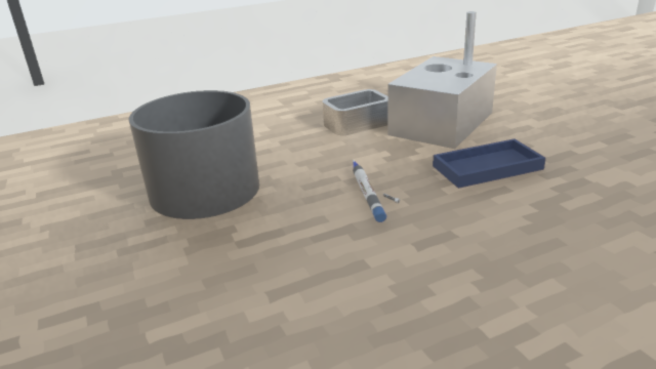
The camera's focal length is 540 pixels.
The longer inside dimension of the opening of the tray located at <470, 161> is 8.8cm.
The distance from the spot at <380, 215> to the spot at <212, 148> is 15.3cm.
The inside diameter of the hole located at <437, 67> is 3.3cm.
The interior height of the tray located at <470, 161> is 1.0cm.
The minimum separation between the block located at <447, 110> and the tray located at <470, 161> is 2.7cm.
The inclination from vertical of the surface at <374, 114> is 0 deg.
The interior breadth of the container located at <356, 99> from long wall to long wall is 4.0cm.
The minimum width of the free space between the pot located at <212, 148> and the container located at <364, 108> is 12.4cm.
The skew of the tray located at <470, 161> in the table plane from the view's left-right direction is 18 deg.
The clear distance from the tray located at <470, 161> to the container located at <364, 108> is 11.7cm.
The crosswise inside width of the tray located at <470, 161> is 4.3cm.
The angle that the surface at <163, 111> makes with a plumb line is 0 deg.
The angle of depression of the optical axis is 28 deg.
